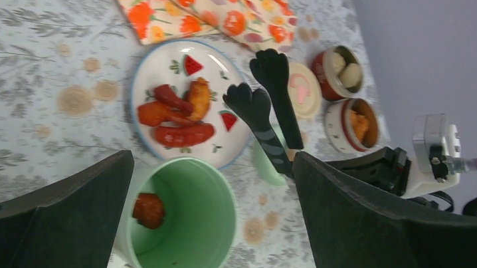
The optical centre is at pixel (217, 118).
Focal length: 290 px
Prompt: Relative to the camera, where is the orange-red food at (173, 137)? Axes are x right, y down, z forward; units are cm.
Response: [-5.8, 2.5, 38.3]

